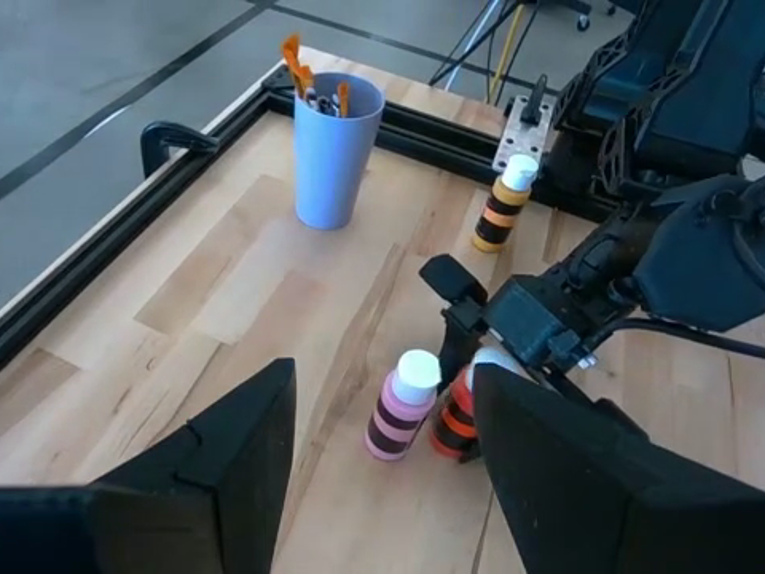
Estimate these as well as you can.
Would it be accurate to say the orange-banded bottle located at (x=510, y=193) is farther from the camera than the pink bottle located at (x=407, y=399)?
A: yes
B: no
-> A
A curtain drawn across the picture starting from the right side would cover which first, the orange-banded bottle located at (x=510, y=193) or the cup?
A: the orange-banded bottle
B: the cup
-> A
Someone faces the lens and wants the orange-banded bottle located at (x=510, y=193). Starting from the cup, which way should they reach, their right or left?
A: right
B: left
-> B
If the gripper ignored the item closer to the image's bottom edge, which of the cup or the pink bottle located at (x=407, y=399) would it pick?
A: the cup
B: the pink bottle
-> A
